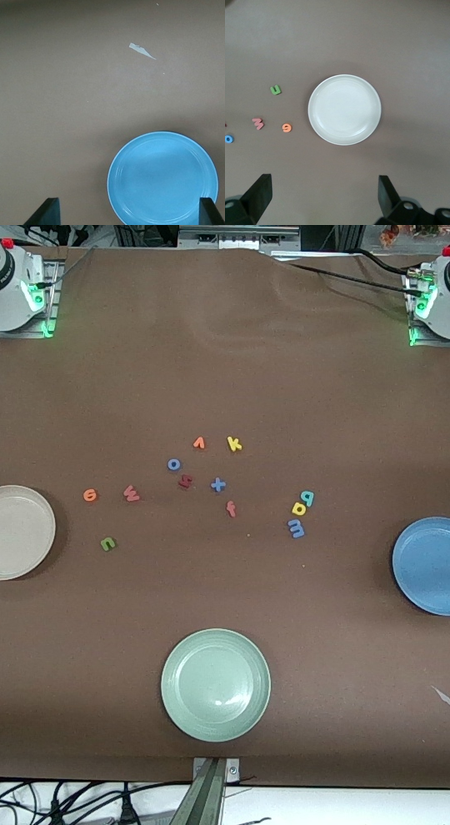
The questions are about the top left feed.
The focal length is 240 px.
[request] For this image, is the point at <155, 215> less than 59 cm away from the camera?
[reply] yes
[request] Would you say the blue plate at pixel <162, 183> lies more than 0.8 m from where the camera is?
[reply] no
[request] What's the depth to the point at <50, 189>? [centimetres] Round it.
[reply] 47
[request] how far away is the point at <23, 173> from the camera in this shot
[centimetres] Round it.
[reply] 48
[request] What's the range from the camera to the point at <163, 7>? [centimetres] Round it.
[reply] 42
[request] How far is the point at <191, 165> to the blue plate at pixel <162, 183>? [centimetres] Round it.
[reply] 6
